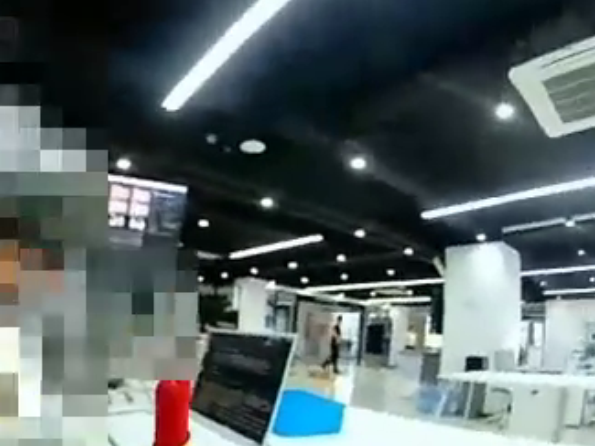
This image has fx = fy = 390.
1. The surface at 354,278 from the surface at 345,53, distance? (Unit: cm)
415 centimeters
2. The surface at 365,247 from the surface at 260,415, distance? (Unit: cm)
599 centimeters
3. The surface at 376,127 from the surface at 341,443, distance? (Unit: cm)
328 centimeters
